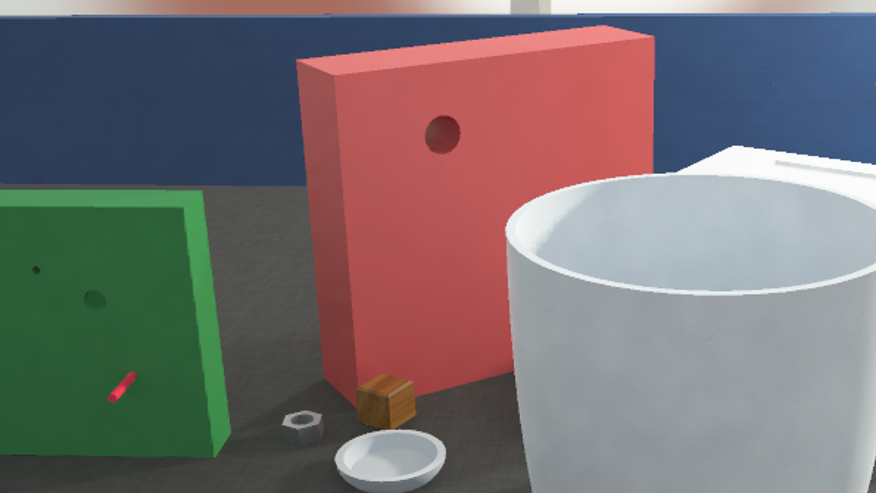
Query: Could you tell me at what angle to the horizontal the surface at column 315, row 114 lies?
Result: 90°
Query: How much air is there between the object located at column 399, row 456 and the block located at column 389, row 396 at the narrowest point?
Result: 16 mm
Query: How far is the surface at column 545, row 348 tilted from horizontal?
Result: 88°
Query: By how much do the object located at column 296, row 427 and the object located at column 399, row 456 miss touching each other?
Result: 27 mm
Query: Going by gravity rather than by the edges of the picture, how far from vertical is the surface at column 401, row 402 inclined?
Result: 0°
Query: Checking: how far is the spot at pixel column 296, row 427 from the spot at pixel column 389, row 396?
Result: 50 mm
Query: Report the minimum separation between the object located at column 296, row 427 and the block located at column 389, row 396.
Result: 19 mm
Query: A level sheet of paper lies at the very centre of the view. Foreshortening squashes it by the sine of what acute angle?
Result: 18°
